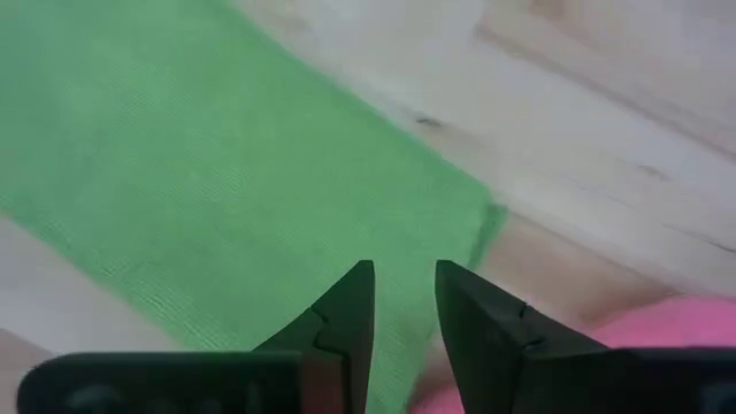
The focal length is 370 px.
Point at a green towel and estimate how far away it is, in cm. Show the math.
Location: (205, 173)
Endpoints: (130, 303), (301, 65)
Apparent span = sqrt((301 - 130)**2 + (303 - 65)**2) = 293 px
Real span ~ 15.0 cm
Depth = focal length * real span / apparent span = 370 * 15.0 / 293 = 18.9 cm
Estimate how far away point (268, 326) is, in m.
0.186
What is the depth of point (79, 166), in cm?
19.2
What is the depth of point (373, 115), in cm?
19.3
